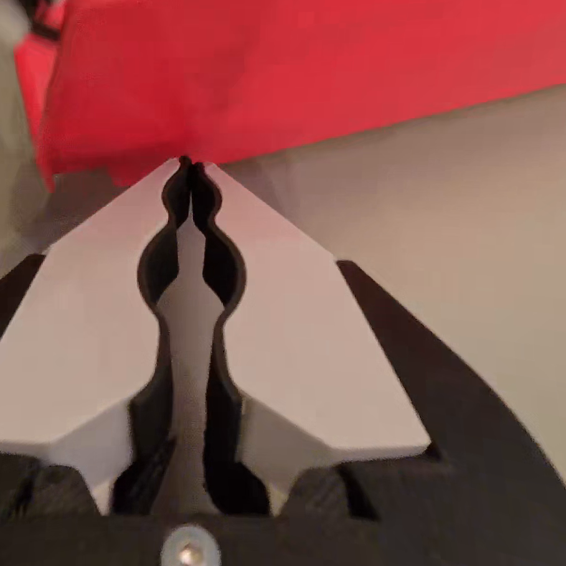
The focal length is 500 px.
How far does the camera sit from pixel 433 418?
7.6cm

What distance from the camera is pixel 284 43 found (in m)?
0.096

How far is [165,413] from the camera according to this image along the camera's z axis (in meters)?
0.079

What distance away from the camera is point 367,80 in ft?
0.420

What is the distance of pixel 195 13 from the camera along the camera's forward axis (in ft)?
0.251

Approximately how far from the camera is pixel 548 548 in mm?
66

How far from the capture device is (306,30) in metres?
0.094
